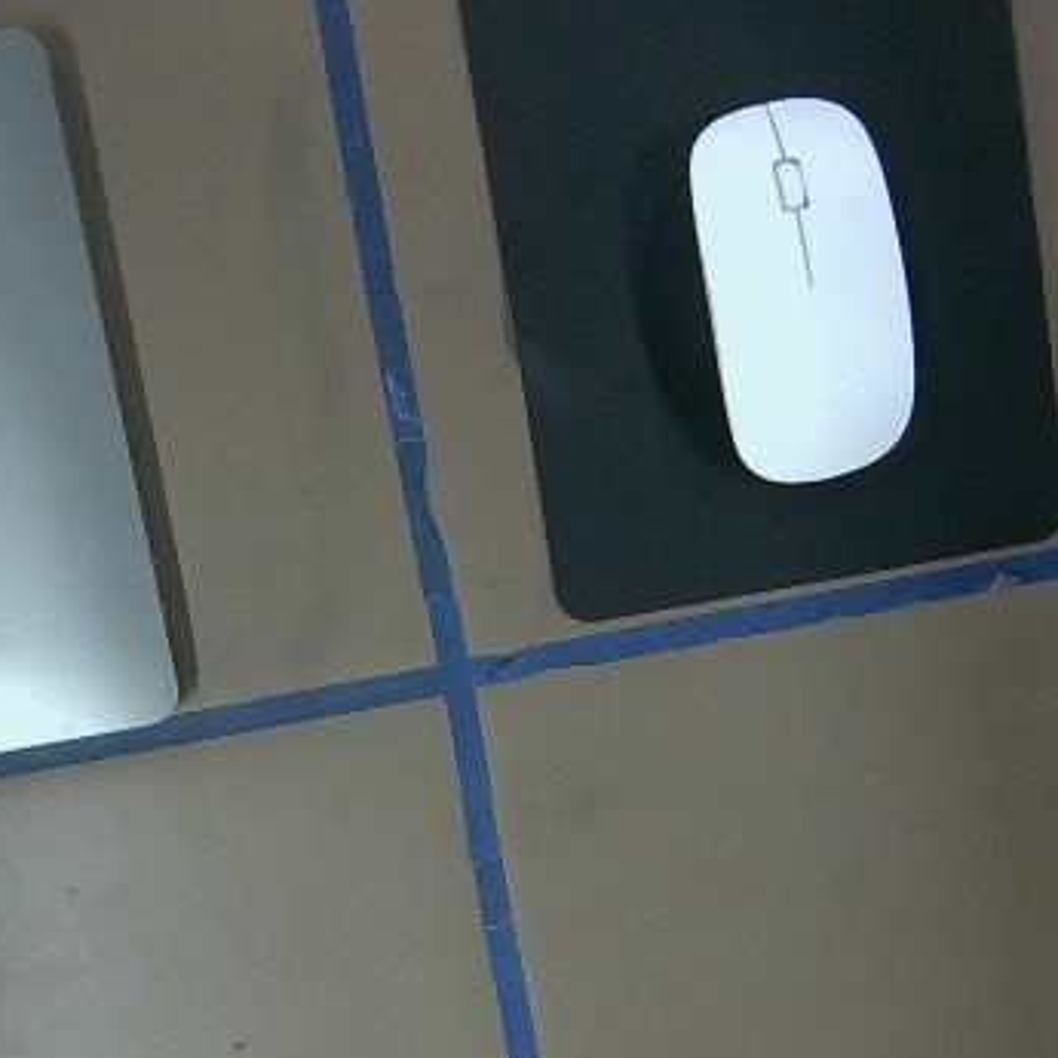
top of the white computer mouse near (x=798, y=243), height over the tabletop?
2.5 centimeters
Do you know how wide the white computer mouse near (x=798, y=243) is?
5.8 centimeters
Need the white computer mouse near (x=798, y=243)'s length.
11.3 centimeters
